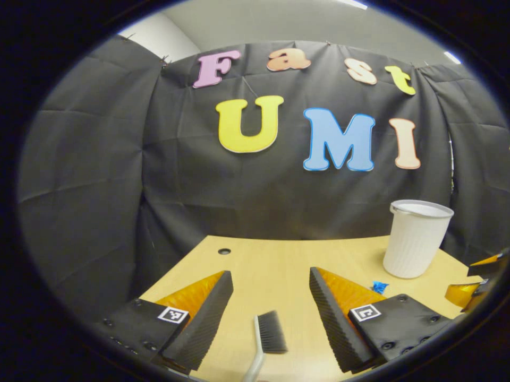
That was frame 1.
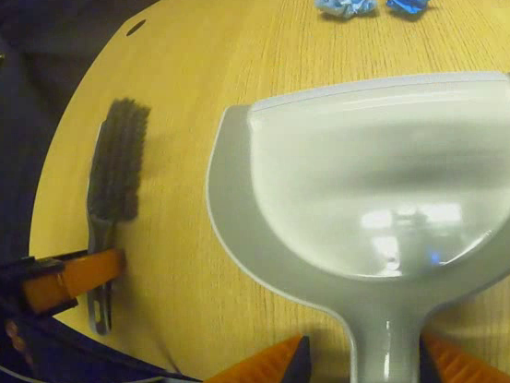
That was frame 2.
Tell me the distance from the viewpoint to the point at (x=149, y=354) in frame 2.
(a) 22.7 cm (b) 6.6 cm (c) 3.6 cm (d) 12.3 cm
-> (a) 22.7 cm
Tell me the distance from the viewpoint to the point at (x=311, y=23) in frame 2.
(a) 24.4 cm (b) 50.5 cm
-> (a) 24.4 cm
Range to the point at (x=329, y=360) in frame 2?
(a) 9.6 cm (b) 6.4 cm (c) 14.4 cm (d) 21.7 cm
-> (c) 14.4 cm
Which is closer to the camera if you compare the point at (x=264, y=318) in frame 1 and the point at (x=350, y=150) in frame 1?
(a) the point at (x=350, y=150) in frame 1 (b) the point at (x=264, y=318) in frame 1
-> (b) the point at (x=264, y=318) in frame 1
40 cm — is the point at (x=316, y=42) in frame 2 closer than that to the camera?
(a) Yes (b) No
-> (a) Yes
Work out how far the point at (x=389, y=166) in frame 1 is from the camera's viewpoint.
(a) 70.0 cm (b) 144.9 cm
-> (a) 70.0 cm
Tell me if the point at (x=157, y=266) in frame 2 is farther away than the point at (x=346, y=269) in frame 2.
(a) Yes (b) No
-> (a) Yes
